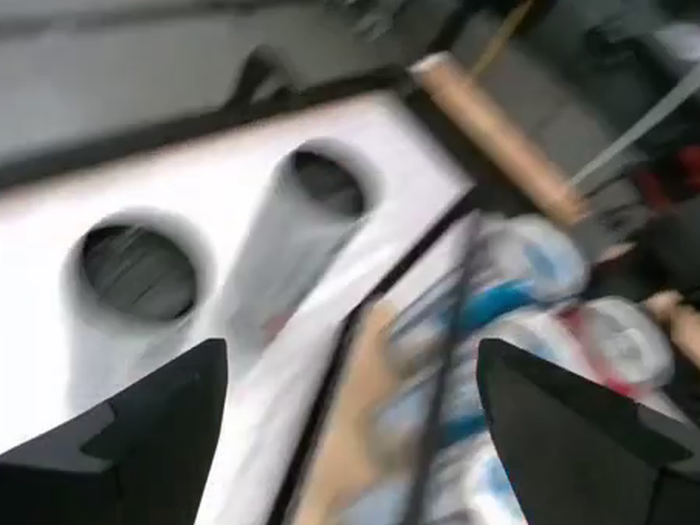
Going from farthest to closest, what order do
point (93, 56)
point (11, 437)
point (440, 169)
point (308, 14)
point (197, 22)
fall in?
1. point (308, 14)
2. point (197, 22)
3. point (93, 56)
4. point (440, 169)
5. point (11, 437)

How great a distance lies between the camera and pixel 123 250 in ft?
0.640

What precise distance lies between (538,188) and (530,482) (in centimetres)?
62.1

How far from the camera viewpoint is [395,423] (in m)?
0.296

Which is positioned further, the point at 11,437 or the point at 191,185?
the point at 191,185

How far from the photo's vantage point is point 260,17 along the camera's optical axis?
84.49 inches

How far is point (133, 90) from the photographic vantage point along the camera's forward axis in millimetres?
1600

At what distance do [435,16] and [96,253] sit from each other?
2343 mm

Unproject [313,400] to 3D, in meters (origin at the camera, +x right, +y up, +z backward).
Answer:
(-0.028, -0.102, -0.370)

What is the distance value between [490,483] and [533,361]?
0.115m

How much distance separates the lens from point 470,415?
232 millimetres

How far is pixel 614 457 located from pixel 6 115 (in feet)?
5.511

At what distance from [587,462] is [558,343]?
0.183 metres

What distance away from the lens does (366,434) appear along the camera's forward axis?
322mm

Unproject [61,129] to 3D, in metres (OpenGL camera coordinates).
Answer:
(-0.846, 0.390, -1.391)

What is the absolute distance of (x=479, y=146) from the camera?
0.667 metres

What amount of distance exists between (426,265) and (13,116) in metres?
1.397

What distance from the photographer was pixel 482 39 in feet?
6.775

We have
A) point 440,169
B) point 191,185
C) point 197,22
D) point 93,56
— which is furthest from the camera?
point 197,22

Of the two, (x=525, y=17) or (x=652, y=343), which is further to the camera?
(x=525, y=17)

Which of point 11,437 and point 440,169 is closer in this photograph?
point 11,437

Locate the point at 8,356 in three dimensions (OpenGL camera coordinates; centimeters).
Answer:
(-21.3, -5.9, -29.1)

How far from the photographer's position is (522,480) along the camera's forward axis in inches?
3.55
